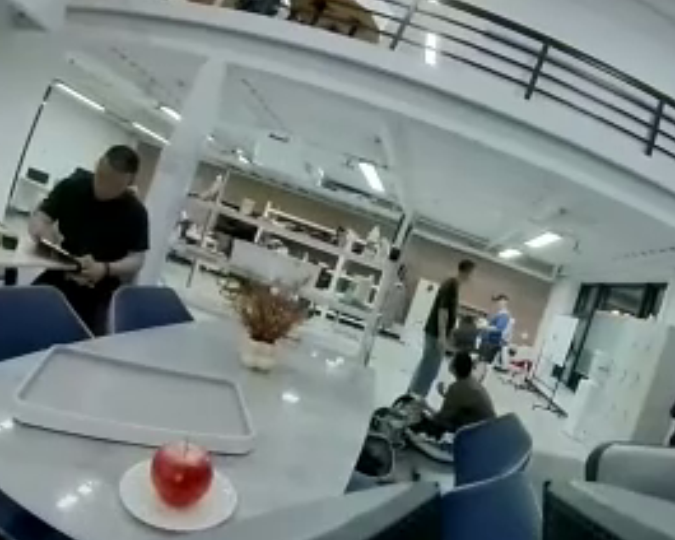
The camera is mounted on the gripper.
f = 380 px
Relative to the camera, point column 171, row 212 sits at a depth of 11 feet.
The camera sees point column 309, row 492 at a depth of 2 feet.
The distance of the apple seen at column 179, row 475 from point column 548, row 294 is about 21 feet.
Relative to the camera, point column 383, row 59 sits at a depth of 10 feet.
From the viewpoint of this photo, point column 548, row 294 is 19 feet away.
